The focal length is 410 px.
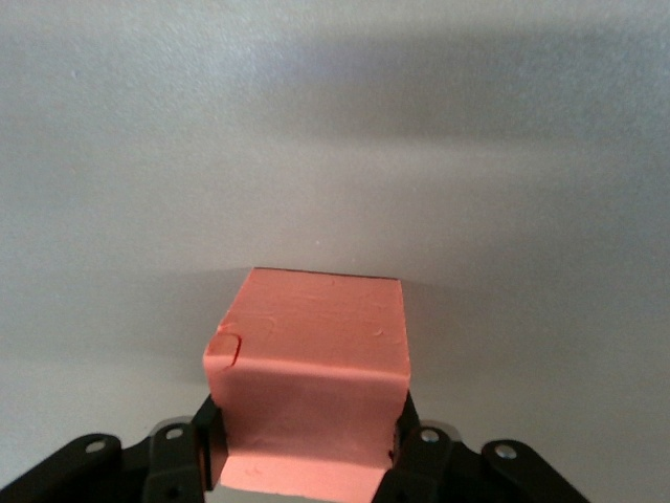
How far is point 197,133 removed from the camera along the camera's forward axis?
151 mm

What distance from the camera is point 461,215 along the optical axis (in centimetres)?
15.6

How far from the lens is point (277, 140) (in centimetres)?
15.0

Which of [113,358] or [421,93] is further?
[113,358]

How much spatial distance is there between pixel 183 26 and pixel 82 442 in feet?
0.431

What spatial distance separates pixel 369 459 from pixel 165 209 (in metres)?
0.122

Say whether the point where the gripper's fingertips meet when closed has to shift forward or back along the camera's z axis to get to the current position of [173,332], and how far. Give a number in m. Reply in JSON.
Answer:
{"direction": "forward", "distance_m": 0.026}

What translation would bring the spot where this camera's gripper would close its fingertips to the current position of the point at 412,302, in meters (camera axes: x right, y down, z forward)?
(0.042, -0.042, 0.009)

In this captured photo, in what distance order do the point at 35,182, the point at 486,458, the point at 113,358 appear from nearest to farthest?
the point at 486,458, the point at 35,182, the point at 113,358

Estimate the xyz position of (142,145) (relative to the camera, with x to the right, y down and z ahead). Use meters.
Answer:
(-0.075, -0.042, 0.155)

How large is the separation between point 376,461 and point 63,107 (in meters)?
0.171

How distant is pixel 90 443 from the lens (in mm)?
105

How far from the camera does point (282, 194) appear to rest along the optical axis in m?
0.158

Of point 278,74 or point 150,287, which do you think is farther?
point 150,287

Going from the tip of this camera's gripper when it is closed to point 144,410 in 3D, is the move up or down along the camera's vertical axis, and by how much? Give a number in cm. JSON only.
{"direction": "down", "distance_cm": 1.9}

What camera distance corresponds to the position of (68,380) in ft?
0.684

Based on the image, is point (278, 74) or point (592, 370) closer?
point (278, 74)

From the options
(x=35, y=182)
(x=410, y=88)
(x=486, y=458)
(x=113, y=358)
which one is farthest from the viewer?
(x=113, y=358)

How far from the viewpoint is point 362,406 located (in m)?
0.125

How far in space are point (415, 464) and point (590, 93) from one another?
0.427 feet

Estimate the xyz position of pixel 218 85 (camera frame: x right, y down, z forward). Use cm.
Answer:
(-4.3, -6.1, 14.4)

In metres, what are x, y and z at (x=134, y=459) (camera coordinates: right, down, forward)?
(-0.055, 0.055, 0.109)

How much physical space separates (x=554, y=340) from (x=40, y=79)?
0.229 m

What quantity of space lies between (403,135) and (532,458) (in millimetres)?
108

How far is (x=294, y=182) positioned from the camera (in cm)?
15.6

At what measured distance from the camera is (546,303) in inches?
6.64

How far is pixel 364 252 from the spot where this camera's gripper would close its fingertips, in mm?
67
